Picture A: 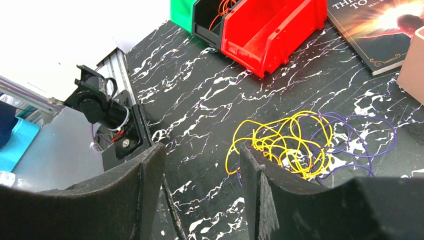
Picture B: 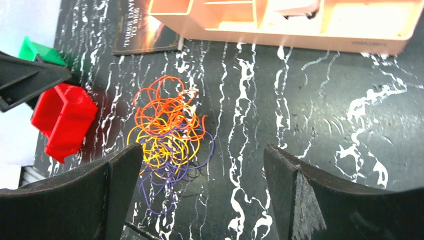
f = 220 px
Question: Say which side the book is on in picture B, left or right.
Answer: left

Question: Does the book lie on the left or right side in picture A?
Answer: right

